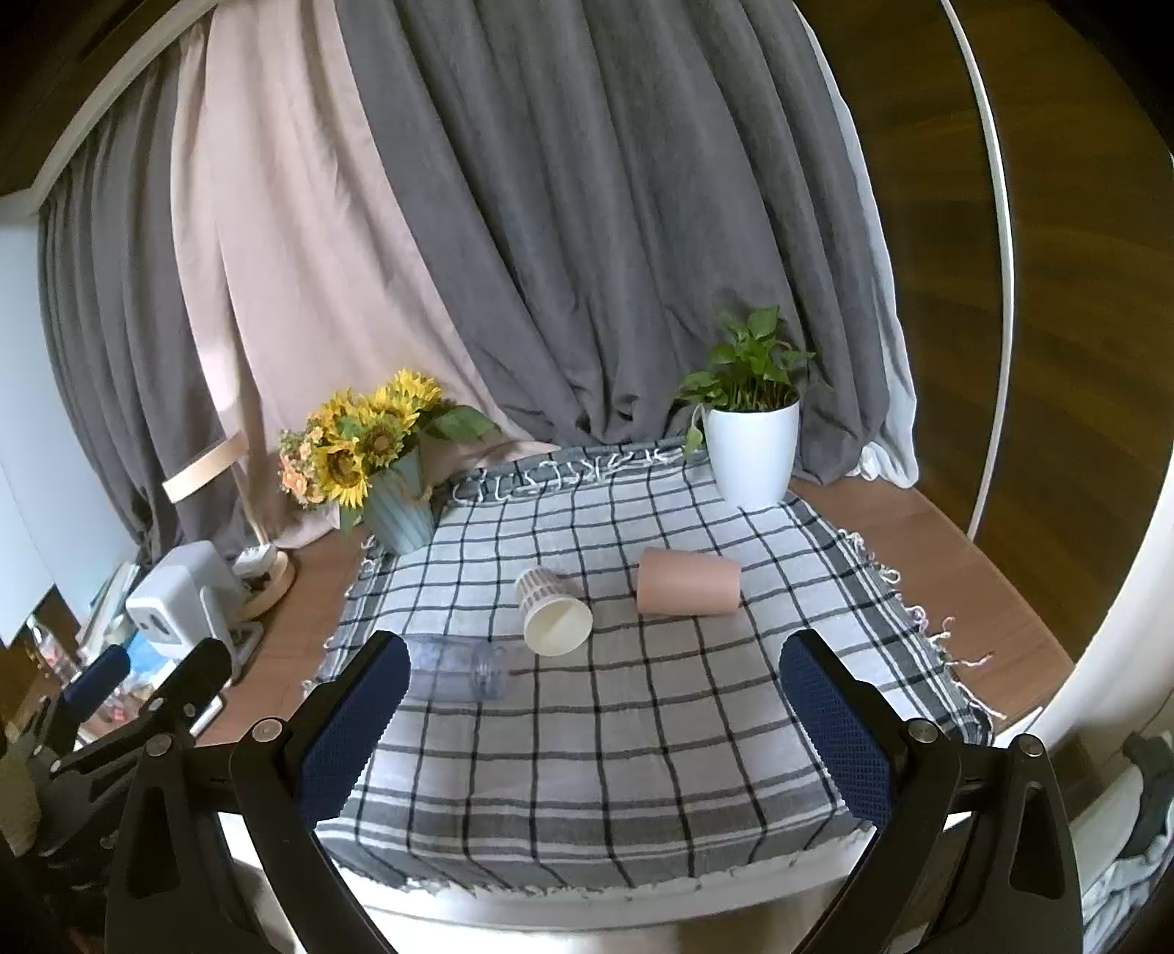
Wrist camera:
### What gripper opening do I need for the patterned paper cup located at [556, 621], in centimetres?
6.5 centimetres

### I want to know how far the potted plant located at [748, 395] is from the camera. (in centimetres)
56.7 centimetres

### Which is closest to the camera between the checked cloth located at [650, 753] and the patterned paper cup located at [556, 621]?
the checked cloth

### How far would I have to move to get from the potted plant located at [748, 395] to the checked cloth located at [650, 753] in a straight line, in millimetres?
450 millimetres

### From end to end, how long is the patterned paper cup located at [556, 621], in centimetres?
10.0 centimetres

